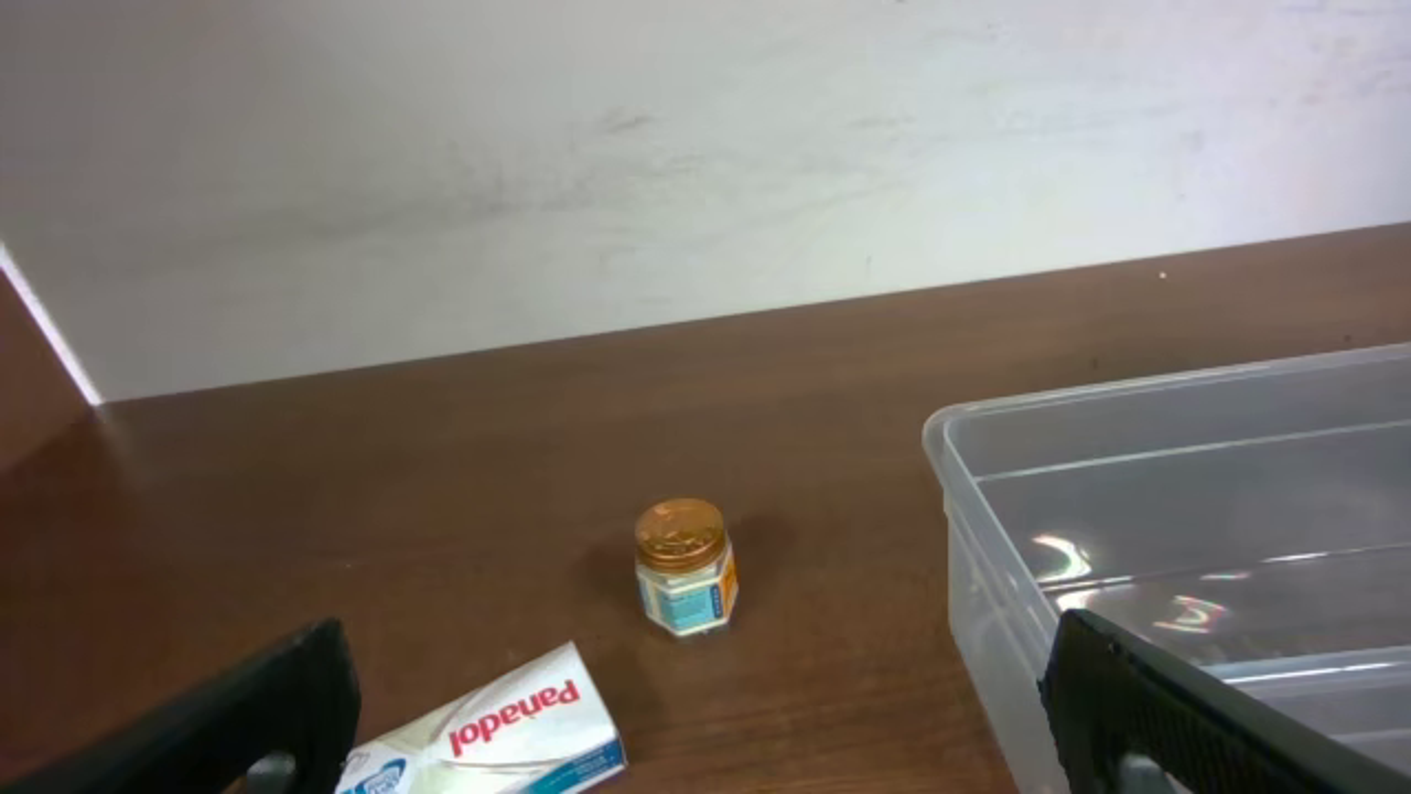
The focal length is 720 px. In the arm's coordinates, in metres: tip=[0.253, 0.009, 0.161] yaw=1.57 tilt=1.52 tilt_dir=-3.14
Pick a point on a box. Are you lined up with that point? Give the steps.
Box: at (1182, 503)
Going straight down, the gripper lands: below the image
Gap right in the image ~ 0.186 m
Gap up in the image ~ 0.171 m
Image right, in the arm's axes = (cos(yaw), sin(yaw)) = (cos(1.57), sin(1.57)) = (0.001, 1.000)
Image up, in the arm's axes = (-sin(yaw), cos(yaw)) = (-1.000, 0.001)
Move = gap right * image right + gap up * image up = 0.186 * (0.001, 1.000) + 0.171 * (-1.000, 0.001) = (-0.171, 0.186) m
Target = tip + move = (0.253, 0.009) + (-0.171, 0.186) = (0.082, 0.195) m
Length of the move = sqrt((-0.171)**2 + 0.186**2) = 0.253 m
Lined up (within 0.02 m)? 0.253 >= 0.02, so no
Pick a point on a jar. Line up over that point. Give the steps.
Jar: at (688, 585)
Going straight down, the gripper lands: below the image
Gap right in the image ~ -0.024 m
Gap up in the image ~ 0.164 m
Image right, in the arm's axes = (cos(yaw), sin(yaw)) = (cos(1.57), sin(1.57)) = (0.001, 1.000)
Image up, in the arm's axes = (-sin(yaw), cos(yaw)) = (-1.000, 0.001)
Move = gap right * image right + gap up * image up = -0.024 * (0.001, 1.000) + 0.164 * (-1.000, 0.001) = (-0.164, -0.024) m
Target = tip + move = (0.253, 0.009) + (-0.164, -0.024) = (0.089, -0.015) m
Length of the move = sqrt((-0.164)**2 + (-0.024)**2) = 0.166 m
Lined up before moving (within 0.02 m)? 0.166 >= 0.02, so no
